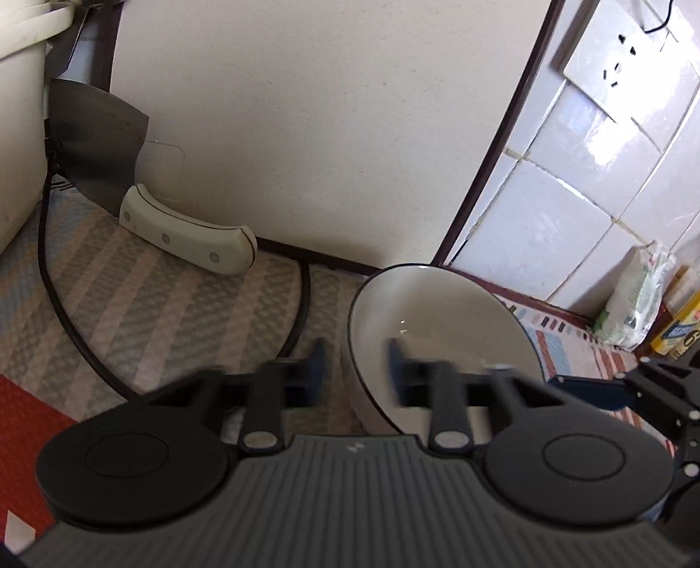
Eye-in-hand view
The distance from the camera to pixel [441, 414] is 69 mm.
Pixel [170, 489] has a depth from the camera of 42 mm.
The actual distance between pixel [309, 47] and pixel [139, 53] is close to 113 mm.
The camera sees pixel [225, 115] at a depth of 171 mm.
In camera coordinates, pixel [372, 69] has a depth of 158 mm.
The vector from pixel [372, 69] to pixel [170, 489] has a length of 196 mm.
Seen from the camera, pixel [309, 47] lies at a depth of 149 mm.
Pixel [342, 28] appears at a camera distance of 142 mm.
